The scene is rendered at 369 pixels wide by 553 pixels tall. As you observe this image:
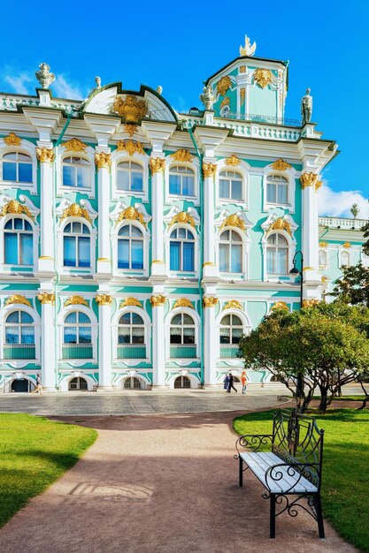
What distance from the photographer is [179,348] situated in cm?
2666

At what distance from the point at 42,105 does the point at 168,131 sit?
7763mm

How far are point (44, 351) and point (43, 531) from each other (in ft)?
63.7

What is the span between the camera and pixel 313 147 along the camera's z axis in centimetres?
2823

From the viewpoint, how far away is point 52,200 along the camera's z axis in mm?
25391

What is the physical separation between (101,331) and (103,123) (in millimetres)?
12921

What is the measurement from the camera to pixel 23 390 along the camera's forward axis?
80.7ft

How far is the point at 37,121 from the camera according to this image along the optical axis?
24.6 m

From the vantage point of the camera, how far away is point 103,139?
2572 cm

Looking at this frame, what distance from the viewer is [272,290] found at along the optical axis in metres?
28.0

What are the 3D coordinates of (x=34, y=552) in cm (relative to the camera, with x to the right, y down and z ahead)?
(-203, 373, 552)

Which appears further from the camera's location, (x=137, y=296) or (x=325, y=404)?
(x=137, y=296)

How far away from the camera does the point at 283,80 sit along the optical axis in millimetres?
32250

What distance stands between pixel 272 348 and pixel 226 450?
14.0 feet

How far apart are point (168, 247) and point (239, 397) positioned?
10.3 meters

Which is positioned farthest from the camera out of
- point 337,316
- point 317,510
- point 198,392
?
point 198,392

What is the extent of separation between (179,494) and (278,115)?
30.6 metres

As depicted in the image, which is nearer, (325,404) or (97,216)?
(325,404)

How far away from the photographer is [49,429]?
12820 mm

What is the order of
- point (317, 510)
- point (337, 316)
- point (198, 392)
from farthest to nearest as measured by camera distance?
point (198, 392)
point (337, 316)
point (317, 510)

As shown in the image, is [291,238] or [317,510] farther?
[291,238]

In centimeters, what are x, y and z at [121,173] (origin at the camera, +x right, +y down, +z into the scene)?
(-412, -676, 2684)

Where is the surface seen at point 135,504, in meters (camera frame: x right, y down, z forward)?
(-0.84, 3.95, 7.07)
